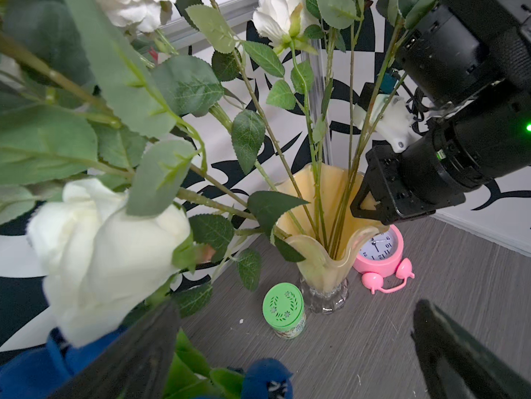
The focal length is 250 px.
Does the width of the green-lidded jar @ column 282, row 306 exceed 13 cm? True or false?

False

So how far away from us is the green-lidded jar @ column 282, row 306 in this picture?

Roughly 39.9 cm

